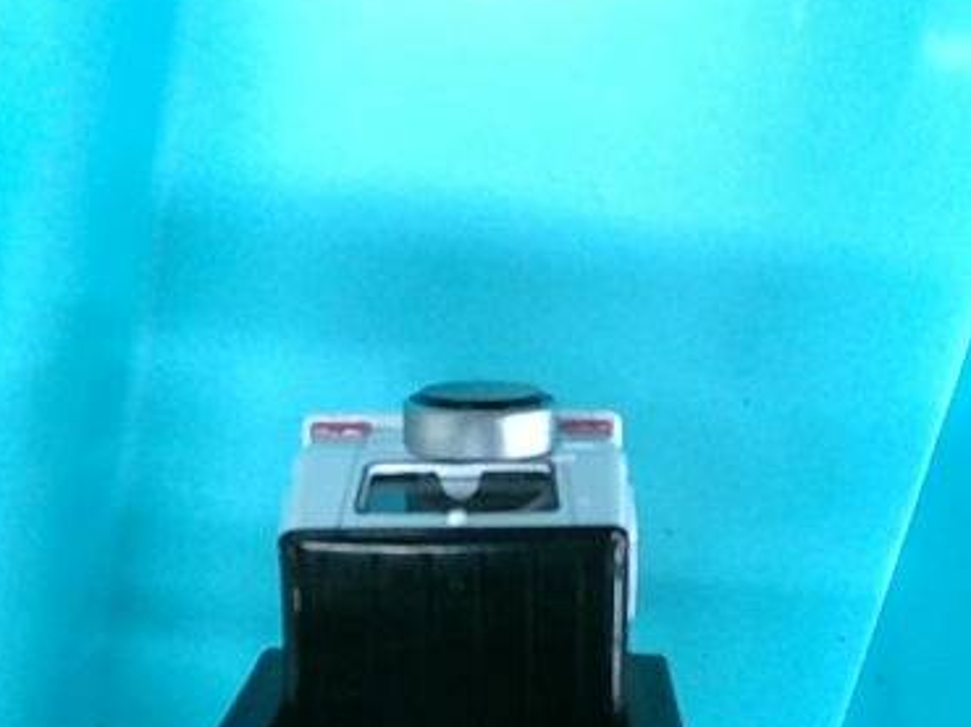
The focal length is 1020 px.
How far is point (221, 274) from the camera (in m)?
0.251
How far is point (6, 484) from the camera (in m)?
0.190
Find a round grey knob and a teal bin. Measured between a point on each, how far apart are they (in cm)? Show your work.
Round grey knob: pixel (452, 418), depth ≈ 13.6 cm
Teal bin: pixel (854, 101), depth ≈ 25.8 cm
Gap in the image plane ≈ 11.7 cm
Depth gap = 25.8 - 13.6 = 12.2 cm
Total distance = √(gap in the image plane² + depth gap²) = √(11.7² + 12.2²) = 16.9 cm
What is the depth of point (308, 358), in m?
0.259
